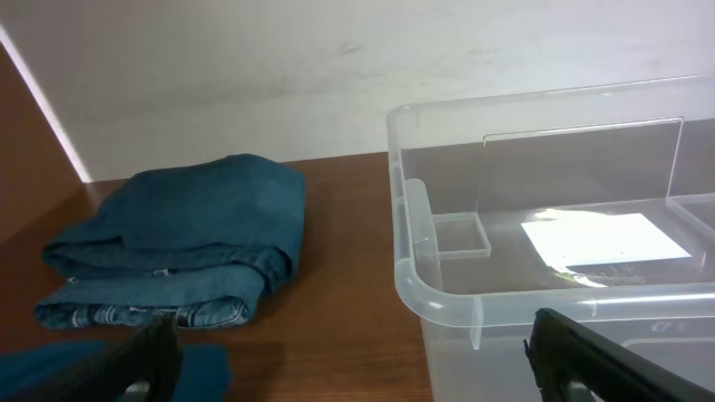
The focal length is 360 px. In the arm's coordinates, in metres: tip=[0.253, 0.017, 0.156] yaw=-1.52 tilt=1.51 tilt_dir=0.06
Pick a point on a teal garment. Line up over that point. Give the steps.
Teal garment: at (184, 249)
Spot straight below the gripper: below the picture
Gap right in the picture: about -0.187 m
Gap up in the picture: about 0.219 m
Picture right, in the arm's axes = (cos(yaw), sin(yaw)) = (cos(-1.52), sin(-1.52)) = (0.051, -0.999)
Picture up, in the arm's axes = (-sin(yaw), cos(yaw)) = (0.999, 0.051)
Move = gap right * picture right + gap up * picture up = -0.187 * (0.051, -0.999) + 0.219 * (0.999, 0.051) = (0.209, 0.198) m
Target = tip + move = (0.253, 0.017) + (0.209, 0.198) = (0.462, 0.215) m
Distance to move = sqrt(0.209^2 + 0.198^2) = 0.288 m
Lined up to begin with (within 0.02 m)? 0.288 >= 0.02, so no
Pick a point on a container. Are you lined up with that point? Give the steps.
Container: at (554, 182)
Spot straight below the gripper: below the picture
Gap right in the picture: about 0.202 m
Gap up in the picture: about 0.291 m
Picture right, in the arm's axes = (cos(yaw), sin(yaw)) = (cos(-1.52), sin(-1.52)) = (0.051, -0.999)
Picture up, in the arm's axes = (-sin(yaw), cos(yaw)) = (0.999, 0.051)
Move = gap right * picture right + gap up * picture up = 0.202 * (0.051, -0.999) + 0.291 * (0.999, 0.051) = (0.301, -0.187) m
Target = tip + move = (0.253, 0.017) + (0.301, -0.187) = (0.554, -0.170) m
Distance to move = sqrt(0.301^2 + (-0.187)^2) = 0.354 m
Lined up (within 0.02 m)? 0.354 >= 0.02, so no
